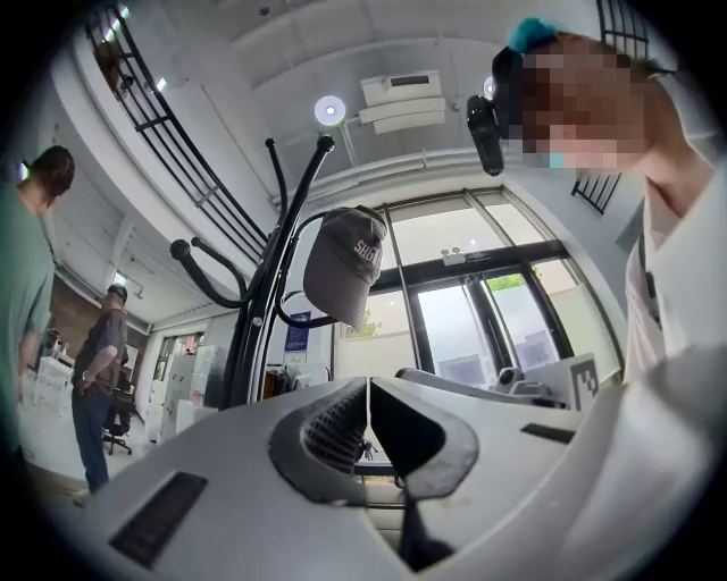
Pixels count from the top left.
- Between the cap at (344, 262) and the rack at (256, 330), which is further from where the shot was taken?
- The cap.
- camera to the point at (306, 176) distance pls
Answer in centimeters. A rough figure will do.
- 21 cm.
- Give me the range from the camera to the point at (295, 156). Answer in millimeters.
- 3070 mm.
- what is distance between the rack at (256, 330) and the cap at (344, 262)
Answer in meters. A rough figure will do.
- 0.15 m.
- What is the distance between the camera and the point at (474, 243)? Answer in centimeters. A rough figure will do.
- 222 cm.
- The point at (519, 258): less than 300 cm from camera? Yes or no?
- Yes.
